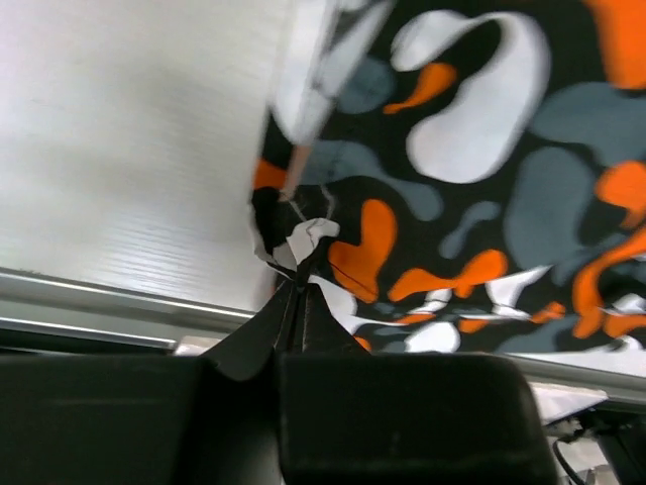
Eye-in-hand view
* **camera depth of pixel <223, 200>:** 15.6cm.
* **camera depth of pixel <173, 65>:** 11.6cm.
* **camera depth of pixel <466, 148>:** 14.5cm.
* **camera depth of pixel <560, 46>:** 12.2cm.
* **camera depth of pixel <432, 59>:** 12.1cm.
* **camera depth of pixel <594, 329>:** 24.0cm.
